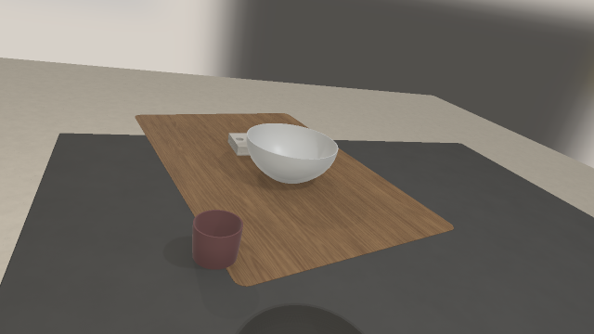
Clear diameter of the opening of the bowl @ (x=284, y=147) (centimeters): 18.0
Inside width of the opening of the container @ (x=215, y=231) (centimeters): 6.1
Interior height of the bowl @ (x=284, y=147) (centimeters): 6.9
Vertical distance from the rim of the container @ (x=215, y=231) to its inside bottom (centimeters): 4.9
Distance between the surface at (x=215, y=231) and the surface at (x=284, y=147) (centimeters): 34.5
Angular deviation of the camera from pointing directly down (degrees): 66
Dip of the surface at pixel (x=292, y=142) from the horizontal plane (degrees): 61
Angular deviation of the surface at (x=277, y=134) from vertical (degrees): 16
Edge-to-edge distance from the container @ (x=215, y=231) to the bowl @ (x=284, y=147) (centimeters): 18.0
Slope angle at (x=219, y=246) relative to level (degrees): 89
